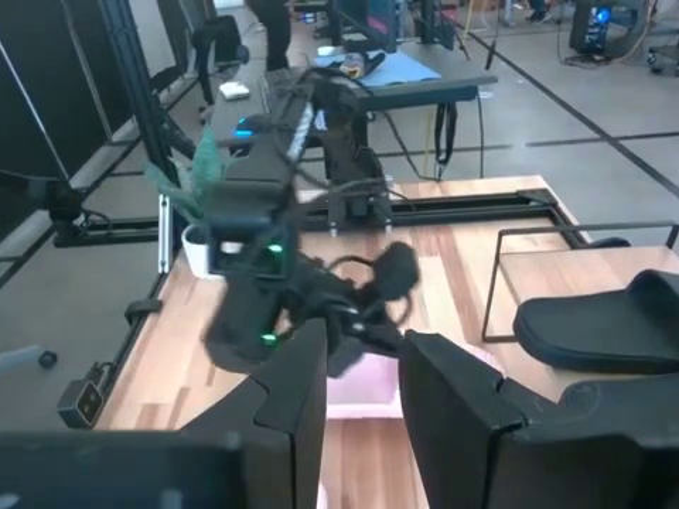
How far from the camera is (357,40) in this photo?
1.471 meters

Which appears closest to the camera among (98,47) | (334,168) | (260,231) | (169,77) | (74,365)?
(260,231)

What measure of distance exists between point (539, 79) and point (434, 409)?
5.198 metres

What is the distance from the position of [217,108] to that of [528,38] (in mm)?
5649

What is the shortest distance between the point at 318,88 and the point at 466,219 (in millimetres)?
501

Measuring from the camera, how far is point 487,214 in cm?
91.7

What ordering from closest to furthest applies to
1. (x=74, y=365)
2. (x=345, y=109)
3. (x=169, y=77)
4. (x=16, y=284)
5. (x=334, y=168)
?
(x=345, y=109)
(x=334, y=168)
(x=74, y=365)
(x=16, y=284)
(x=169, y=77)

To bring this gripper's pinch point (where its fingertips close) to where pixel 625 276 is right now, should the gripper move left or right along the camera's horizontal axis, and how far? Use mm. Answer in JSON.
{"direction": "right", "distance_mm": 312}

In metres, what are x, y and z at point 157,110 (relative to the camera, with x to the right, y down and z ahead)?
(-0.316, -0.249, 0.774)

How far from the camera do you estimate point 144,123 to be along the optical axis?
77.1 centimetres

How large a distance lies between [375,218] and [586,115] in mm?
3527

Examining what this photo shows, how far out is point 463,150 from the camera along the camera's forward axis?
3.331 m

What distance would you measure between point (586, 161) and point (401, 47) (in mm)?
2041

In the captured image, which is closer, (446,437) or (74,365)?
(446,437)

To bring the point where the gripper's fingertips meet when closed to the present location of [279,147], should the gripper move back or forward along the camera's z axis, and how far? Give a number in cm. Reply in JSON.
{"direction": "forward", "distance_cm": 32.6}

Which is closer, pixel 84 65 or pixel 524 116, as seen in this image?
pixel 84 65

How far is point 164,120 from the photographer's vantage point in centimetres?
79.3

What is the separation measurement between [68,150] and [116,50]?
113.22 inches

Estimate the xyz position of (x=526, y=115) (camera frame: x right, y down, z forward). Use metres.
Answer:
(1.535, -1.147, 3.827)

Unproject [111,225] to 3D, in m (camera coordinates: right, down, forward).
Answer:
(-0.498, -0.063, 0.965)

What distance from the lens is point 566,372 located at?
0.415 metres

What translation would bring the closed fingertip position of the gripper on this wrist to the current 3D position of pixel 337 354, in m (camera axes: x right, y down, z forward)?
(-0.008, 0.070, 0.300)

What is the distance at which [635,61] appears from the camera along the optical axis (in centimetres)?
482.9

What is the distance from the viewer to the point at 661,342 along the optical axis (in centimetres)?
40.5

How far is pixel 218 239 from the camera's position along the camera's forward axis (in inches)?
15.77

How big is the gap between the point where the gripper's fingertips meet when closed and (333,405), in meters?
0.459

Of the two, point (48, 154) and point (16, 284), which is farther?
point (48, 154)
